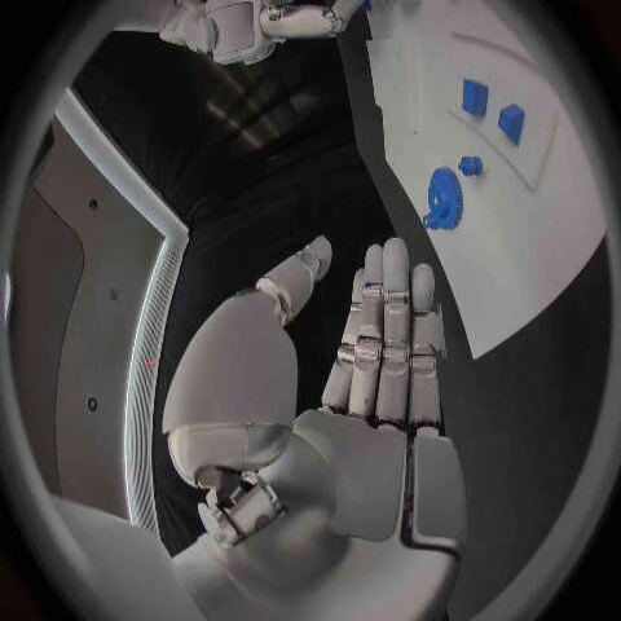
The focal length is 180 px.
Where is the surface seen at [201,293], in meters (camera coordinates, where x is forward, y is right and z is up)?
(1.134, -0.817, 0.105)

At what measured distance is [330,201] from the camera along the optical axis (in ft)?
3.39

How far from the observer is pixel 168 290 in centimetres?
122.7

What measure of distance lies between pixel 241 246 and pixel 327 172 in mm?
745

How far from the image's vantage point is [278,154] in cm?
120.8

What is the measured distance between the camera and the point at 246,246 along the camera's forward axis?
1124 mm

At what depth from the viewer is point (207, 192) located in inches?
50.17

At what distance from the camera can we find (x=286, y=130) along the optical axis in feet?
3.47

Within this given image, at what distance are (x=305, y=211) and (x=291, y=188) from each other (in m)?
0.26

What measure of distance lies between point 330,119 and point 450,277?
1395 millimetres

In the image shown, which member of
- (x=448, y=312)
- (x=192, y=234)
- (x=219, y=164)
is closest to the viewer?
(x=448, y=312)

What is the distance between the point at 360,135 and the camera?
0.47m

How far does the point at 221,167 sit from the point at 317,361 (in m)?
1.40

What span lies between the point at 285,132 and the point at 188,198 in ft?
3.20

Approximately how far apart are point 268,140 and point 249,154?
18.1 centimetres

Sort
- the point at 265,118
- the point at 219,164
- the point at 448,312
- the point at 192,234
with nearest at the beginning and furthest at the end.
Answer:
the point at 448,312 → the point at 265,118 → the point at 219,164 → the point at 192,234

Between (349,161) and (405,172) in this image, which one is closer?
(405,172)

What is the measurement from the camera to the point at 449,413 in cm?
25.9

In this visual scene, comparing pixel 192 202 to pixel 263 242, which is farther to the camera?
pixel 192 202

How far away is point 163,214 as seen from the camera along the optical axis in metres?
1.11

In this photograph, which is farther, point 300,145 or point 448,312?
point 300,145

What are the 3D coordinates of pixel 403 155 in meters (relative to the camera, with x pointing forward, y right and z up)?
(0.246, 0.158, 0.221)

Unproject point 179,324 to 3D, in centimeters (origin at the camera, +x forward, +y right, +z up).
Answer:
(112.3, -102.6, -7.9)
